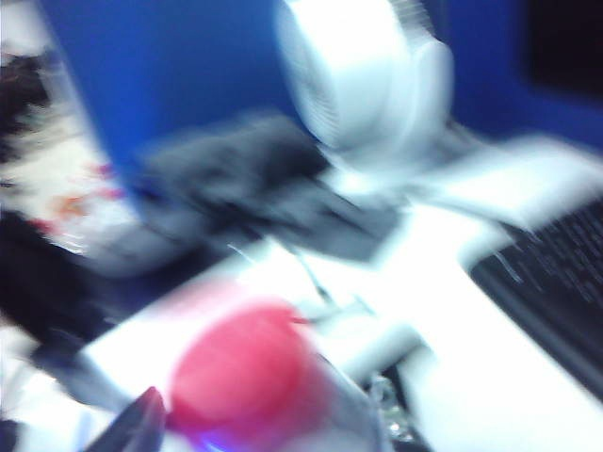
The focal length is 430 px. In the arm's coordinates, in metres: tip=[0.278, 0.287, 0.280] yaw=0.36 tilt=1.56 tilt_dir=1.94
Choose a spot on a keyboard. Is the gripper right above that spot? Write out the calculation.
Keyboard: at (543, 280)
Spot straight below the gripper: below the image
Offset right in the image ≈ 0.150 m
Offset up in the image ≈ 0.206 m
Image right, in the arm's axes = (cos(yaw), sin(yaw)) = (cos(0.36), sin(0.36)) = (0.936, 0.352)
Image up, in the arm's axes = (-sin(yaw), cos(yaw)) = (-0.352, 0.936)
Move = offset right * image right + offset up * image up = 0.150 * (0.936, 0.352) + 0.206 * (-0.352, 0.936) = (0.068, 0.246) m
New position = tip + move = (0.278, 0.287) + (0.068, 0.246) = (0.346, 0.533) m
Distance to move = sqrt(0.068^2 + 0.246^2) = 0.255 m
Lined up (within 0.02 m)? 0.255 >= 0.02, so no
